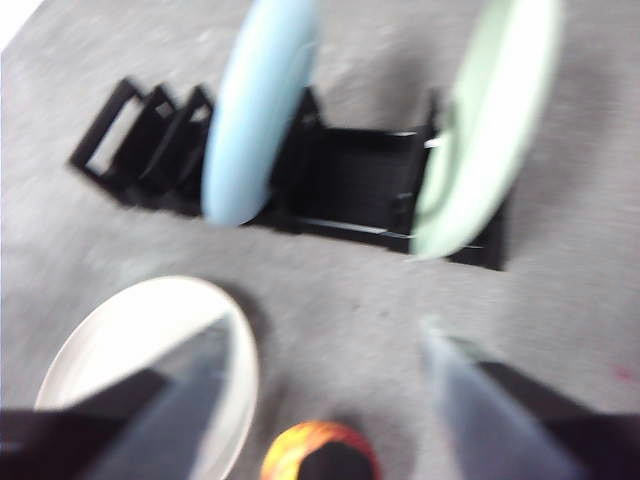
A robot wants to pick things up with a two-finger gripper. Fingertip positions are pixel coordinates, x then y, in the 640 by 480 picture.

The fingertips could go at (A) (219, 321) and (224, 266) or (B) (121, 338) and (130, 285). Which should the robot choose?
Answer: B

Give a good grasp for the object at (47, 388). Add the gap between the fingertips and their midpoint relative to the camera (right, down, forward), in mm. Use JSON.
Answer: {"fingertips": [[151, 274], [160, 324]], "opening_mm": 57, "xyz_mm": [-161, 56, 422]}

